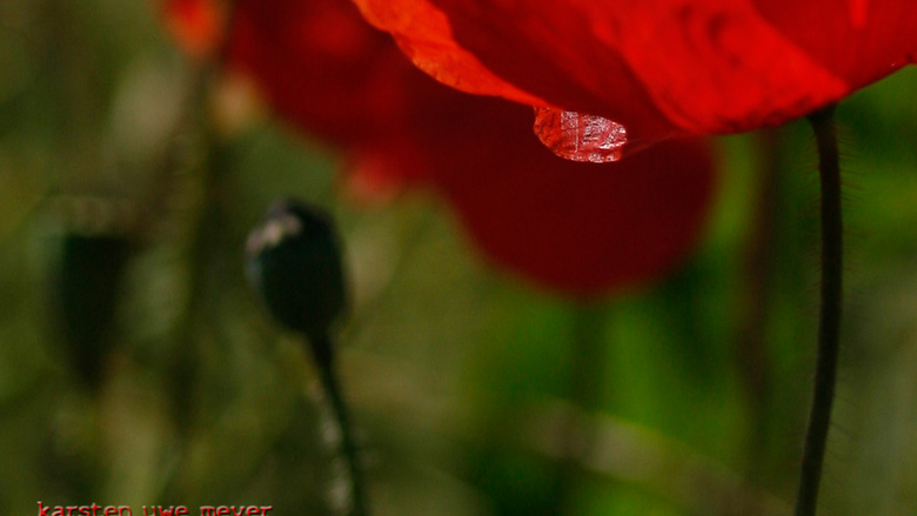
The depth of the surface at <307, 21> is 29.6 cm.
The estimated depth of the dark seed pod at <91, 281> from the camera is 25.9 cm.
Of the surface at <681, 209> and the surface at <587, 94>, nearest the camera position is the surface at <587, 94>.
The z-distance from the camera to the surface at <520, 147> is 28.8 cm.
